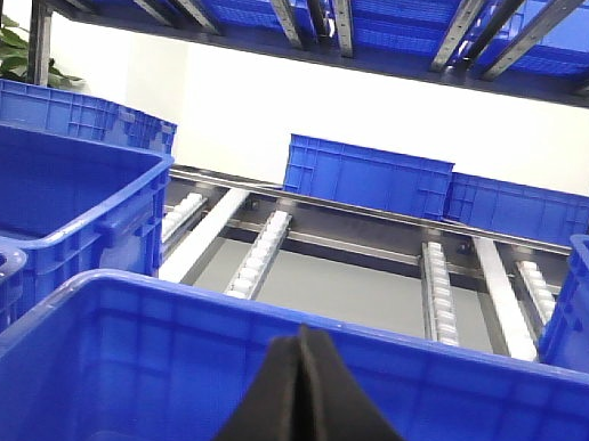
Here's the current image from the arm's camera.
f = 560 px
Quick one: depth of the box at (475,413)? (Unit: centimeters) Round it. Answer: 42
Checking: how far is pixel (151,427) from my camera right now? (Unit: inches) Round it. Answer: 19
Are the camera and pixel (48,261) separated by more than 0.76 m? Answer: No
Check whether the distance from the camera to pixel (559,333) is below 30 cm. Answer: No
